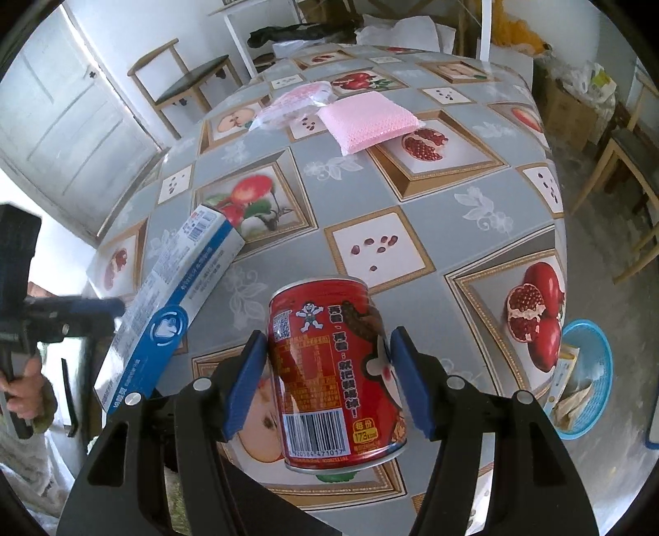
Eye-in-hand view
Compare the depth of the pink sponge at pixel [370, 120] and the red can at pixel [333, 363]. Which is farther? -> The pink sponge.
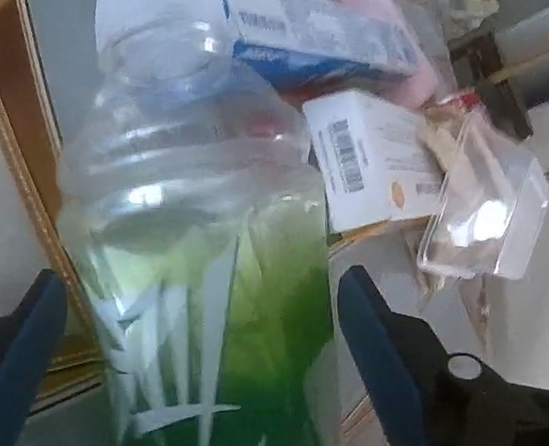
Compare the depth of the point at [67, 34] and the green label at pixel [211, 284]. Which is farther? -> The point at [67, 34].
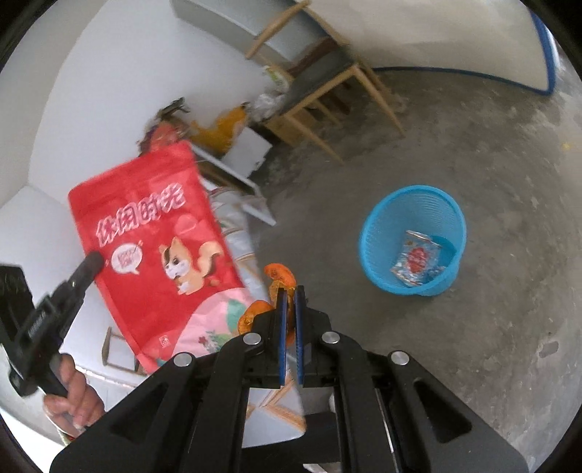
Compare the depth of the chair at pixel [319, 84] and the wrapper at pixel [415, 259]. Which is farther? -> The chair.
